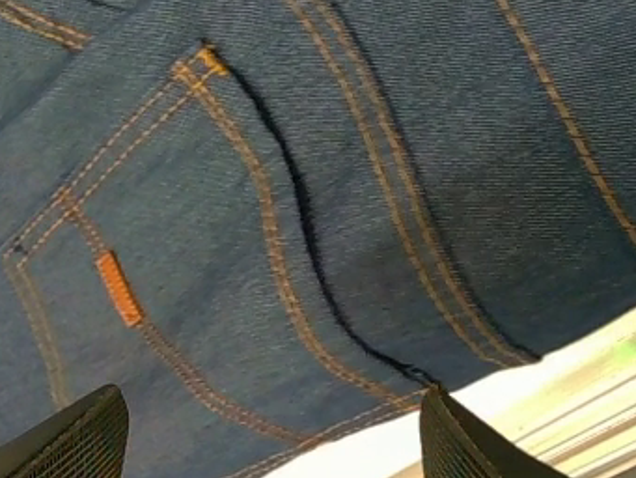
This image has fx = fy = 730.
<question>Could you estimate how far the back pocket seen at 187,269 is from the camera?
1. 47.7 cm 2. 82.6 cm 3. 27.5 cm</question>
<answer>3</answer>
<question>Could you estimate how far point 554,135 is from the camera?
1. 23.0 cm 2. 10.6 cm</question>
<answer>1</answer>
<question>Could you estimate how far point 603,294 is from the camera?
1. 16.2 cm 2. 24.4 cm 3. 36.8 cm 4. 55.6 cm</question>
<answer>2</answer>
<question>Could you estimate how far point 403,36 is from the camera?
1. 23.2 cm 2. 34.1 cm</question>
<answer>1</answer>
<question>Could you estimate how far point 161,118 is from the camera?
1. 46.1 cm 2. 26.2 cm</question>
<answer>2</answer>
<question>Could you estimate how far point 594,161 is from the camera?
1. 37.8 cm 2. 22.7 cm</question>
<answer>2</answer>
